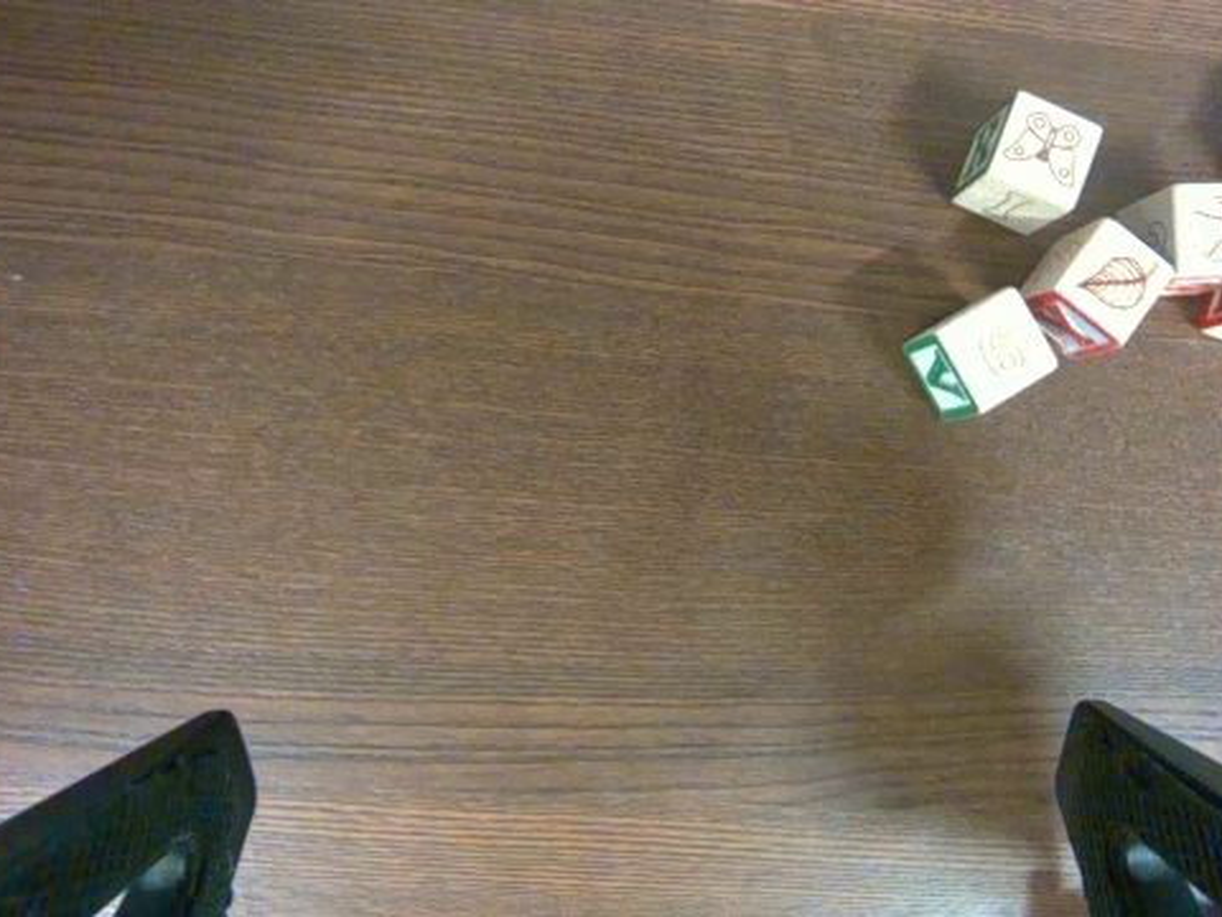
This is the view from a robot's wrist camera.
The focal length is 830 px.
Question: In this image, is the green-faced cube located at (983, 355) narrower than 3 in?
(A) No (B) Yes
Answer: (B) Yes

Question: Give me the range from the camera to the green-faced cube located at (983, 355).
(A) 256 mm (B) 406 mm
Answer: (A) 256 mm

